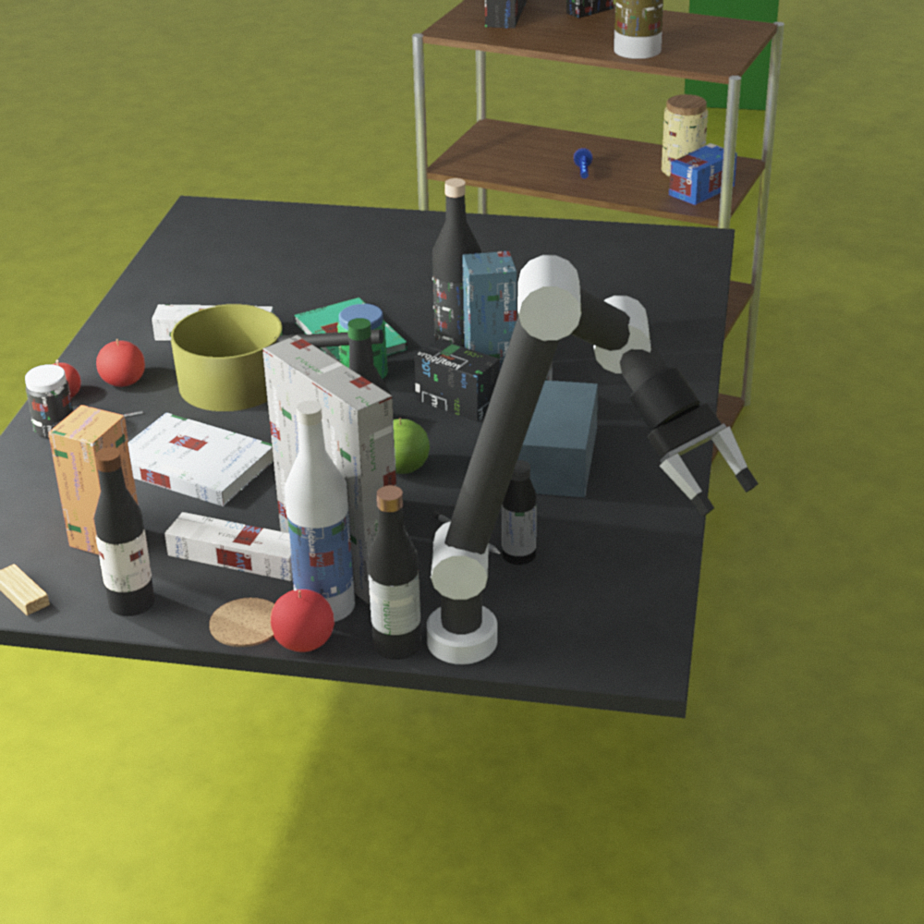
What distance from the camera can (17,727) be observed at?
2.93m

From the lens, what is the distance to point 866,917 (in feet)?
8.33

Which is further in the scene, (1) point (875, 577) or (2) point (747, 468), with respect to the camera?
(1) point (875, 577)

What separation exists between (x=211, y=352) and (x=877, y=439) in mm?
1618

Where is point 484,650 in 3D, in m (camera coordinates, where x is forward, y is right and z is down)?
(2.061, 0.028, 0.231)

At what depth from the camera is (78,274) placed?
4352 millimetres

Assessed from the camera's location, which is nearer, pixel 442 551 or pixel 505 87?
pixel 442 551

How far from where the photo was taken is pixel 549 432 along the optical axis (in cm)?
234.7

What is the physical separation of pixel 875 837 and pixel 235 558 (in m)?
1.16

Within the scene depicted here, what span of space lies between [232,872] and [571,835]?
21.33 inches

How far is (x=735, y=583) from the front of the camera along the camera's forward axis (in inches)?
126.95

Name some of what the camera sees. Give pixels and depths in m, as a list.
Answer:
- bottle (394, 581): 2.007 m
- box (230, 545): 2.215 m

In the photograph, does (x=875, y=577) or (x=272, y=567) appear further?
(x=875, y=577)

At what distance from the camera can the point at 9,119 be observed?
17.192ft

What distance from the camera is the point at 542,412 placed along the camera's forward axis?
7.846 feet

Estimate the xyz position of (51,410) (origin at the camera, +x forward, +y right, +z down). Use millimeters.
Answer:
(2481, -608, -76)

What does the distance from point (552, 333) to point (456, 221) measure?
78.0cm

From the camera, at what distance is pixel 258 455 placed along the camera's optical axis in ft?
7.93
